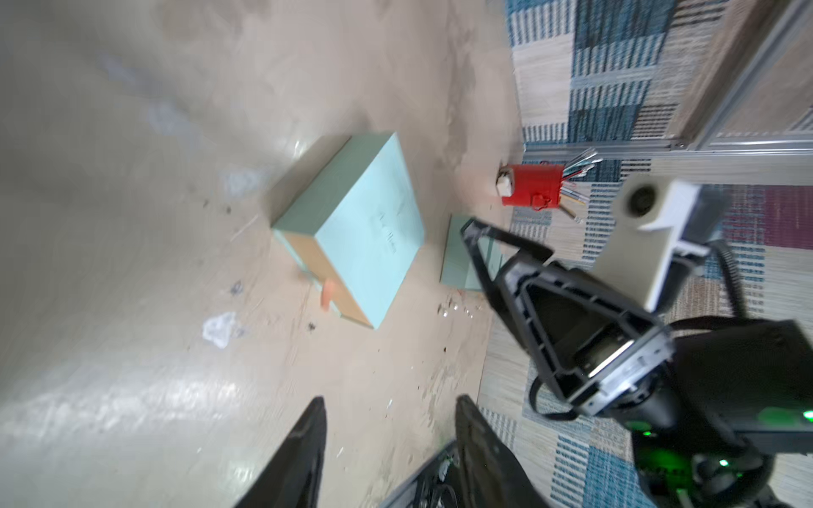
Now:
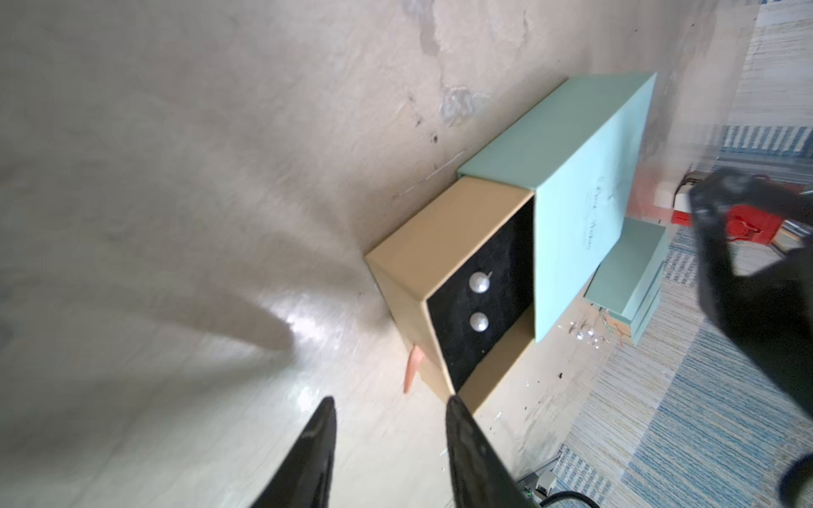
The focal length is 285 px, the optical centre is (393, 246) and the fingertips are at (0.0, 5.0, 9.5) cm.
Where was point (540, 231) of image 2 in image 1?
[333, 259]
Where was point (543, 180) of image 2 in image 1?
[318, 228]
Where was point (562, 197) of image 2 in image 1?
[346, 230]
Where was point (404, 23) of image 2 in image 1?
[166, 141]
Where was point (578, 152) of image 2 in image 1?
[342, 202]
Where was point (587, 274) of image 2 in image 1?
[404, 270]
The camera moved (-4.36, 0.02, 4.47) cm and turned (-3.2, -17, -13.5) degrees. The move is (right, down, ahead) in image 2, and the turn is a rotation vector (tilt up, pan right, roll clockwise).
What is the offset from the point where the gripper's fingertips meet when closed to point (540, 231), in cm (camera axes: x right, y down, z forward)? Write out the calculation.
Match in image 1: (333, 259)
Lens distortion: small
Corrected for the turn = (333, 259) rotated by (3.2, 17, 13.5) degrees = (418, 239)
Disparity in x = 418 - 540 = -122 px
Pixels from centre = 418 - 393 = 25 px
Depth = (focal length · move right - pixels from centre · move ahead) / disparity = (285 · (-4.36) - 25 · 4.47) / (-122) = (-1242.6 - 111.75) / (-122) = -1354.35 / (-122) = 11.1 cm
Right of the camera = (x - centre x) · depth / focal length = (540 - 393) · 11.1 / 285 = 5.7 cm
Down from the camera = (y - centre y) · depth / focal length = (231 - 246) · 11.1 / 285 = -0.6 cm
From the fingertips = (right, down, depth) - fingertips = (5.7, -0.6, 11.1) - (0.0, 5.0, 9.5) = (5.7, -5.6, 1.6) cm
Between the fingers? no
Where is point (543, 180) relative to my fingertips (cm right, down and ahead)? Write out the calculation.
Match in image 1: (318, 228)
Lens distortion: small
Corrected for the turn = (318, 228) rotated by (3.2, 17, 13.5) degrees = (411, 206)
Disparity in x = 411 - 543 = -132 px
Pixels from centre = 411 - 393 = 18 px
Depth = (focal length · move right - pixels from centre · move ahead) / disparity = (285 · (-4.36) - 18 · 4.47) / (-132) = (-1242.6 - 80.46) / (-132) = -1323.06 / (-132) = 10.0 cm
Right of the camera = (x - centre x) · depth / focal length = (543 - 393) · 10.0 / 285 = 5.3 cm
Down from the camera = (y - centre y) · depth / focal length = (180 - 246) · 10.0 / 285 = -2.3 cm
From the fingertips = (right, down, depth) - fingertips = (5.3, -2.3, 10.0) - (0.0, 5.0, 9.5) = (5.3, -7.3, 0.5) cm
Between the fingers? no
